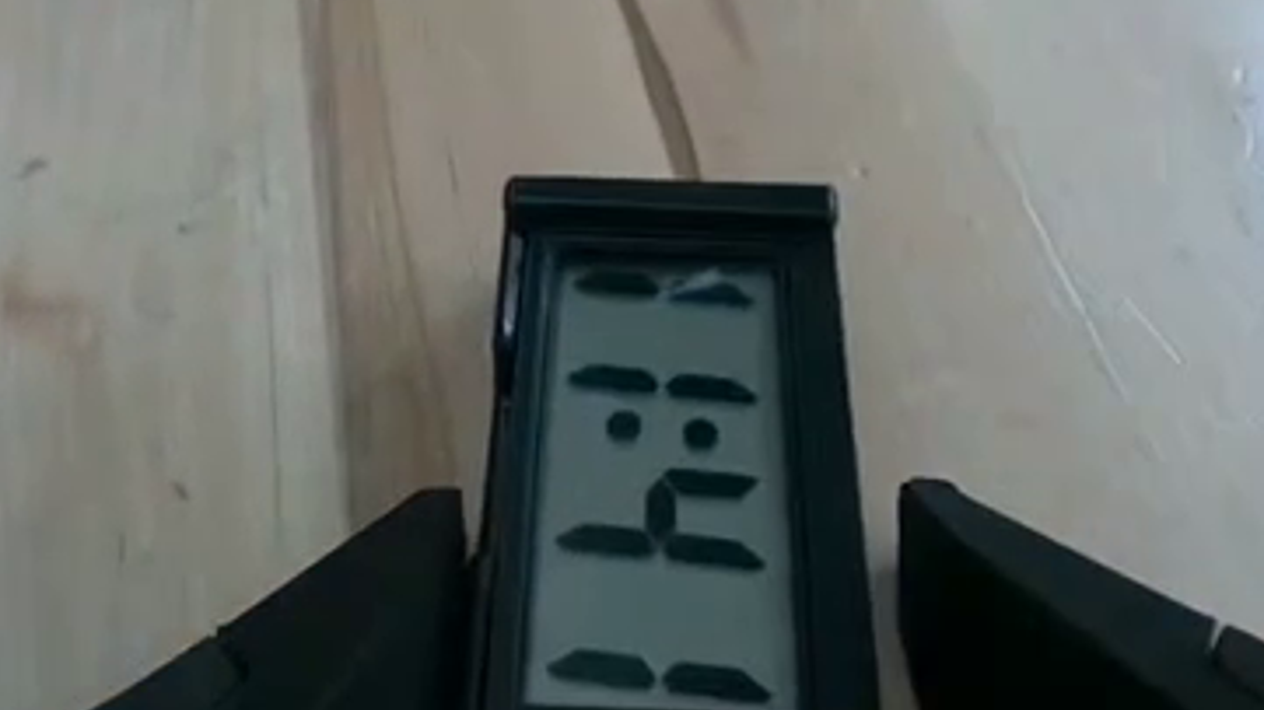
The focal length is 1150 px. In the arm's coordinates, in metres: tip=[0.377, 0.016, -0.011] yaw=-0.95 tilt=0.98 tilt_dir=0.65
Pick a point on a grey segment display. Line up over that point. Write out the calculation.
Grey segment display: pixel (670, 484)
Spot straight below the gripper: (707, 554)
Gap right in the image ≈ -0.003 m
Gap up in the image ≈ 0.004 m
Image right, in the arm's axes = (cos(yaw), sin(yaw)) = (cos(-0.95), sin(-0.95)) = (0.582, -0.813)
Image up, in the arm's axes = (-sin(yaw), cos(yaw)) = (0.813, 0.582)
Move = gap right × image right + gap up × image up = -0.003 × (0.582, -0.813) + 0.004 × (0.813, 0.582) = (0.002, 0.005) m
New position = tip + move = (0.377, 0.016) + (0.002, 0.005) = (0.379, 0.021) m
Length of the move = √(0.002² + 0.005²) = 0.005 m
Lined up before the move (within 0.02 m)? 0.005 < 0.02, so yes
